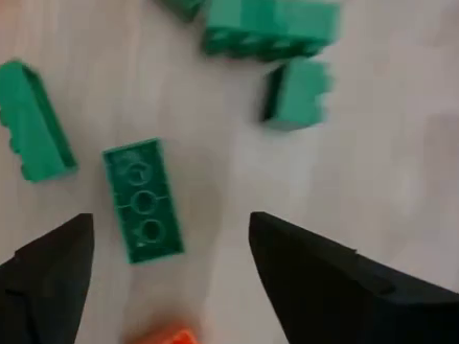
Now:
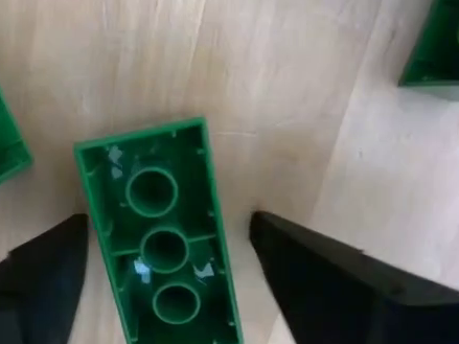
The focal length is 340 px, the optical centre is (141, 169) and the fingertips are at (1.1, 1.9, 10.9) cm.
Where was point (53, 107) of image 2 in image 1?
[91, 141]
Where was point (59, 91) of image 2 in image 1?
[94, 134]
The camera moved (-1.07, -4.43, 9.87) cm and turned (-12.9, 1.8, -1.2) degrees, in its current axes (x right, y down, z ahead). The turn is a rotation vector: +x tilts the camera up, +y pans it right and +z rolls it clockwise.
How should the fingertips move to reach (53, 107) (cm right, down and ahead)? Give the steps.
In image 1: (91, 141)
Lens distortion: small
Corrected for the turn = (91, 141) rotated by (12.9, -1.8, 1.2) degrees = (79, 59)
Parallax in y = 59 − 107 = -48 px
Pixels from centre = 59 − 169 = -110 px
Depth = (focal length × move down − pixels from centre × move ahead) ÷ parallax = (340 × (-4.43) − (-110) × 9.87) ÷ (-48) = (-1506.2 − (-1085.7)) ÷ (-48) = -420.5 ÷ (-48) = 8.8 cm
Right of the camera = (x − centre x) × depth ÷ focal length = (53 − 141) × 8.8 ÷ 340 = -2.3 cm
Down from the camera = (y − centre y) × depth ÷ focal length = (107 − 169) × 8.8 ÷ 340 = -1.6 cm
Offset = (right, down, depth) − fingertips = (-2.3, -1.6, 8.8) − (1.1, 1.9, 10.9) = (-3.4, -3.5, -2.1) cm
Between the fingers? no
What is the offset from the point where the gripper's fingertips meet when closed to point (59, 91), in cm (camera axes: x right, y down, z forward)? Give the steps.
In image 1: (94, 134)
Lens distortion: small
Corrected for the turn = (94, 134) rotated by (12.9, -1.8, 1.2) degrees = (82, 52)
Parallax in y = 52 − 91 = -39 px
Pixels from centre = 52 − 169 = -117 px
Depth = (focal length × move down − pixels from centre × move ahead) ÷ parallax = (340 × (-4.43) − (-117) × 9.87) ÷ (-39) = (-1506.2 − (-1154.79)) ÷ (-39) = -351.41 ÷ (-39) = 9.0 cm
Right of the camera = (x − centre x) × depth ÷ focal length = (59 − 141) × 9.0 ÷ 340 = -2.2 cm
Down from the camera = (y − centre y) × depth ÷ focal length = (91 − 169) × 9.0 ÷ 340 = -2.1 cm
Offset = (right, down, depth) − fingertips = (-2.2, -2.1, 9.0) − (1.1, 1.9, 10.9) = (-3.3, -4.0, -1.9) cm
Between the fingers? no
